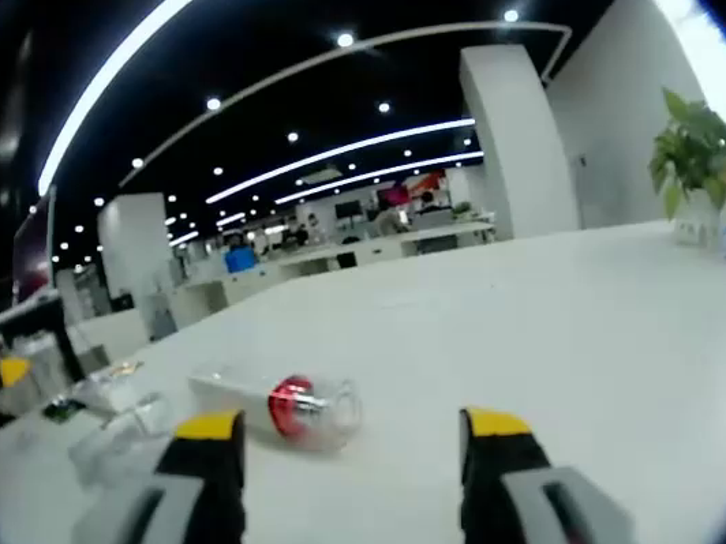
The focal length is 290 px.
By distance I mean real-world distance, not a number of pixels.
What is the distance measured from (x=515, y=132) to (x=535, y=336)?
247.7 cm

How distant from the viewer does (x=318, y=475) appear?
133 millimetres

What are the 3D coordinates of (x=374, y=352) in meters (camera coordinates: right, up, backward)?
(0.013, -0.085, -0.295)

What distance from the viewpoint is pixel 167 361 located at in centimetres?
38.2

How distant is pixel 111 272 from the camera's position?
118.87 inches

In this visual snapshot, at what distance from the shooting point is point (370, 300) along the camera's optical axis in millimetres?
525

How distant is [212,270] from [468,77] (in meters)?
3.517

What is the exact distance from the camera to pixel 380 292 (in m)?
0.567

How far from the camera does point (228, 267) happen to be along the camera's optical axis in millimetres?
2904

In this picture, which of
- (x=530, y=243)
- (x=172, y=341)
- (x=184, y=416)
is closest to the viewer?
(x=184, y=416)

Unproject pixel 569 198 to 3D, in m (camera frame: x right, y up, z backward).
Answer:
(1.831, 0.677, -1.985)

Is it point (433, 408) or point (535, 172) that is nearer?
point (433, 408)

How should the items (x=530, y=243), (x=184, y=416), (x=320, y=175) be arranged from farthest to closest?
(x=320, y=175)
(x=530, y=243)
(x=184, y=416)

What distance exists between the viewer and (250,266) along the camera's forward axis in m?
2.969

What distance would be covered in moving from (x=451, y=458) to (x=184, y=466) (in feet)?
0.431

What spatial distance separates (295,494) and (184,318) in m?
3.655

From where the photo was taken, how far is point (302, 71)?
8.181ft

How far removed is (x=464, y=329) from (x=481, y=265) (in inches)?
14.30

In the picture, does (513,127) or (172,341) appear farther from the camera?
(513,127)

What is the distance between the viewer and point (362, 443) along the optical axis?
0.513ft

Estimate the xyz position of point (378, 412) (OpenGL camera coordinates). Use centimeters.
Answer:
(1.2, -10.1, -18.8)

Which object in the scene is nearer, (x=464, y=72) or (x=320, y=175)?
(x=464, y=72)

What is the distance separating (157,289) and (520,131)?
467.8 centimetres
